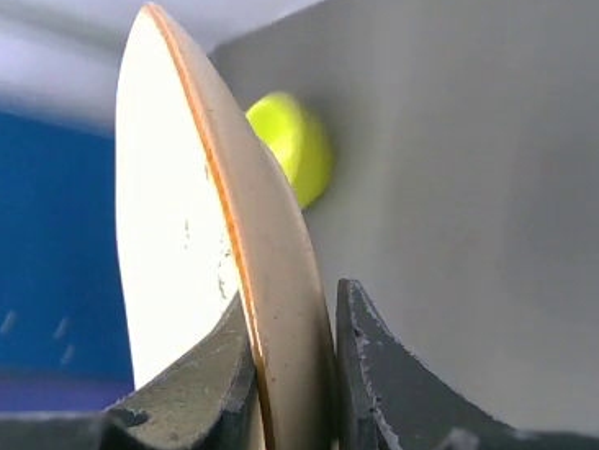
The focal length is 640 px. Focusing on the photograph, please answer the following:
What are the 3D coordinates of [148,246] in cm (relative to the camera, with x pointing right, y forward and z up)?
(-5.9, 25.2, -0.8)

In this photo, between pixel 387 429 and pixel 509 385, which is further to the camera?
pixel 509 385

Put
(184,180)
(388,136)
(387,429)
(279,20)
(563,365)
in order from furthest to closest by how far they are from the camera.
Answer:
(279,20)
(388,136)
(563,365)
(184,180)
(387,429)

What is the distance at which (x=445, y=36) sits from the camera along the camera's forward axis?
0.458 meters

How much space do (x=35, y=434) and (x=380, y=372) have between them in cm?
6.3

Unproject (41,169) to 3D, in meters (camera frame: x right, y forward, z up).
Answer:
(-0.246, 0.620, 0.054)

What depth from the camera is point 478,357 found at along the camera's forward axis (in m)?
0.401

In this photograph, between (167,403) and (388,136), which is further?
(388,136)

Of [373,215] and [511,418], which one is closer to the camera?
[511,418]

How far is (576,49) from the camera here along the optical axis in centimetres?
36.9

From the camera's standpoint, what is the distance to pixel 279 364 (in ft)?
0.339

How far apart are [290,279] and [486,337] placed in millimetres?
312

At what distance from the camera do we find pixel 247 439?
7.4 centimetres

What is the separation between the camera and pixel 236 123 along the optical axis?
126 millimetres

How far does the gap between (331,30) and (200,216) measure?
0.399 metres

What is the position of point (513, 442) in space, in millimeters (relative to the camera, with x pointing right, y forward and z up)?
(11, 34, -11)

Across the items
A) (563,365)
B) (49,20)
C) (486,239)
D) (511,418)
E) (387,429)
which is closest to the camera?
(387,429)

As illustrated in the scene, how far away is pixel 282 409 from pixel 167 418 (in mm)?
29

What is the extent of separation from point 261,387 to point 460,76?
1.281 ft

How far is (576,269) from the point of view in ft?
1.157

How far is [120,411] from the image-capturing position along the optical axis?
78 millimetres

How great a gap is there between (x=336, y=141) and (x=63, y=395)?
44.4cm

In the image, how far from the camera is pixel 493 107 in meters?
0.415
